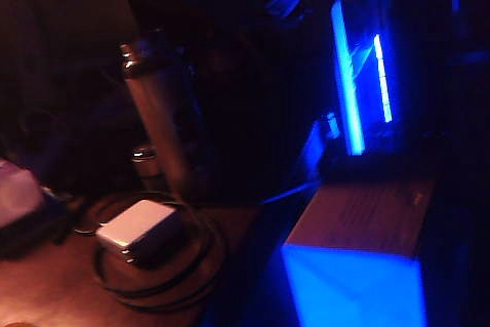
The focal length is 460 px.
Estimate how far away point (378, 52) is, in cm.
74.2
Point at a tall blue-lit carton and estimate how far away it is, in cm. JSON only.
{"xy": [349, 252], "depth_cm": 39.4}
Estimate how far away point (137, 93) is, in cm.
55.7
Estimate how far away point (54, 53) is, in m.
1.377
